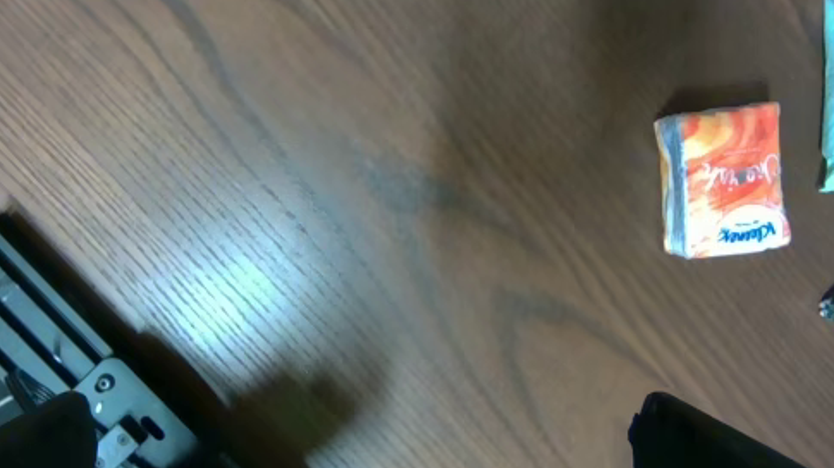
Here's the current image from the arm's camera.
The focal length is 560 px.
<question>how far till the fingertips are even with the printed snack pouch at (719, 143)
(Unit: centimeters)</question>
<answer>19.0 centimeters.</answer>
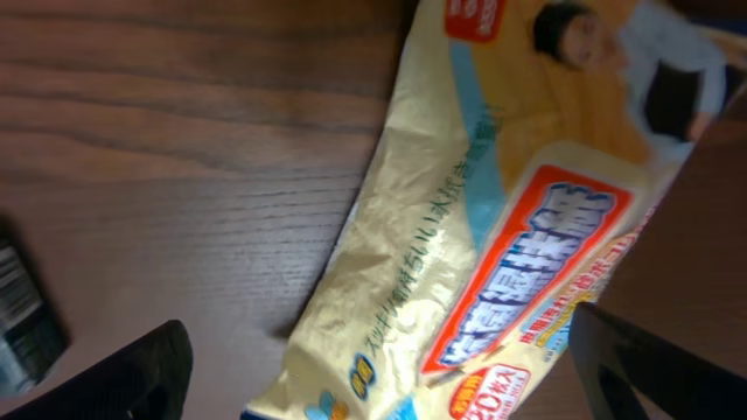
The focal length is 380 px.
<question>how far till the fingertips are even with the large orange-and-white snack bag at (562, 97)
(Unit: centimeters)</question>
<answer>3.0 centimeters.</answer>
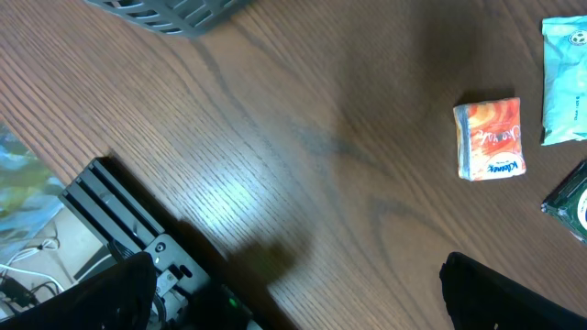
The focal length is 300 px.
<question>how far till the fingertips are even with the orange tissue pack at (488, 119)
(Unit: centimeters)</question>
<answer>19.0 centimeters.</answer>
